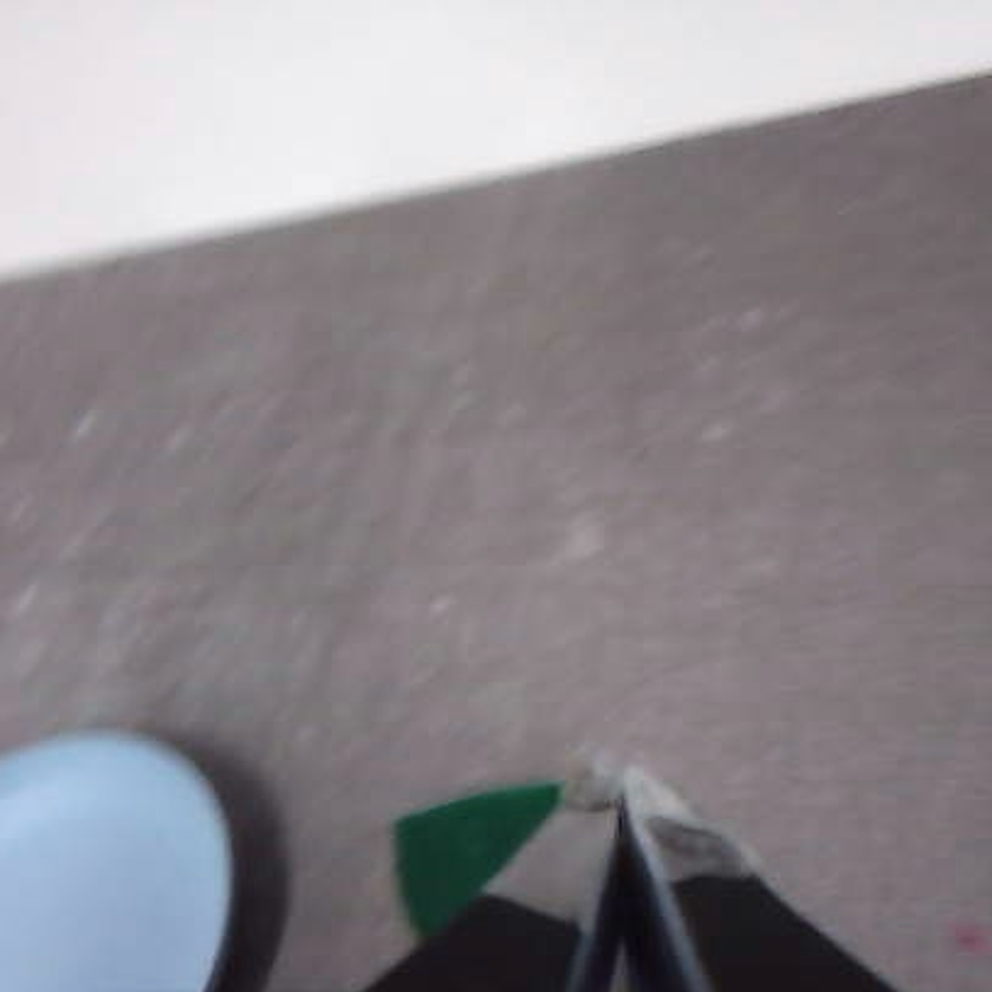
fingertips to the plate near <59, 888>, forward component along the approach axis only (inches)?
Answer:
About 10.6 inches
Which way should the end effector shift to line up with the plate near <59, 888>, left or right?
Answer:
Left
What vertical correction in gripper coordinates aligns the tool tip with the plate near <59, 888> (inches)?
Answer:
8.4 inches down
